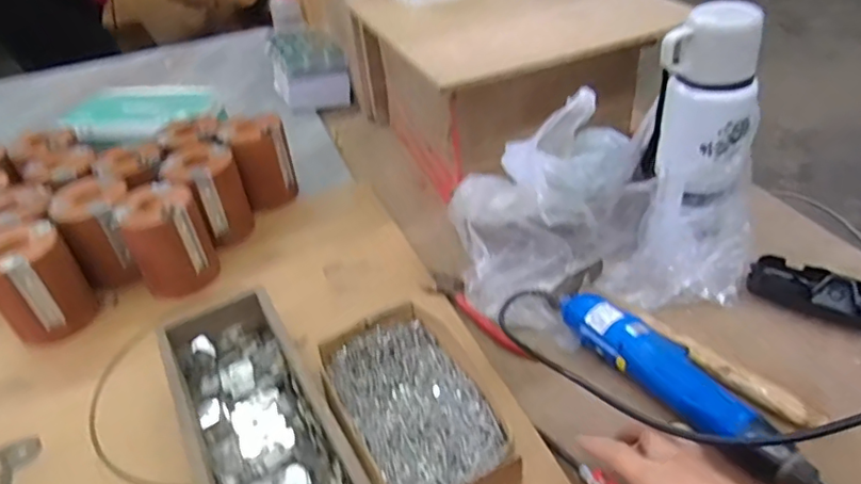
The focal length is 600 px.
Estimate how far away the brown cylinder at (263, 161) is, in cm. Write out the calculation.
Edges: (245, 117), (284, 204)
Real span ≈ 12.0 cm
Span in pixels = sqrt((284 - 245)^2 + (204 - 117)^2) = 95 px
Depth = focal length * real span / span in pixels = 600 * 12.0 / 95 = 75.8 cm
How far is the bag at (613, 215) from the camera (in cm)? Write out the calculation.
Edges: (449, 203), (747, 202)
Real span ≈ 29.5 cm
Span in pixels = sqrt((747 - 449)^2 + (203 - 202)^2) = 298 px
Depth = focal length * real span / span in pixels = 600 * 29.5 / 298 = 59.4 cm
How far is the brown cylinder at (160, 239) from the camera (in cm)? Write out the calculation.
Edges: (142, 185), (189, 294)
Real span ≈ 12.8 cm
Span in pixels = sqrt((189 - 142)^2 + (294 - 185)^2) = 119 px
Depth = focal length * real span / span in pixels = 600 * 12.8 / 119 = 64.5 cm
